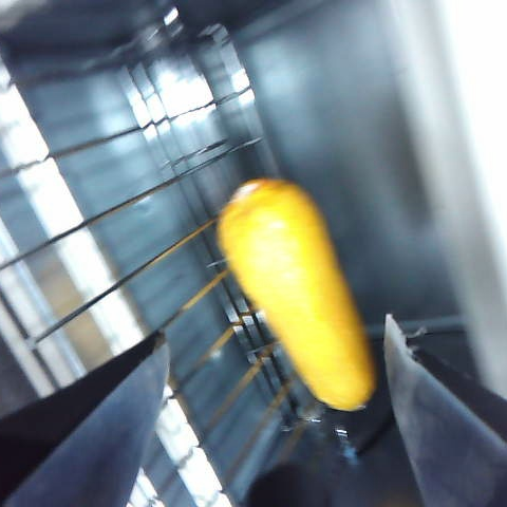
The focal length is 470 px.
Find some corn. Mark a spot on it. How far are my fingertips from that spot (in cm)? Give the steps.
Where the fingertips would meet: pixel (280, 343), depth ~ 13.4 cm
Corn: pixel (293, 290), depth ~ 21.5 cm
Ahead = object depth - fingertip depth = 21.5 - 13.4 = 8.1 cm
Right of the fingertips ~ 0.6 cm
Down from the fingertips ~ -0.8 cm
Distance = sqrt(ahead**2 + right**2 + down**2) = sqrt(8.1**2 + 0.6**2 + (-0.8)**2) = 8.2 cm
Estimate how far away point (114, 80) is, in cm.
25.2
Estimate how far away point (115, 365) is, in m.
0.09
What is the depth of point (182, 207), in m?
0.28
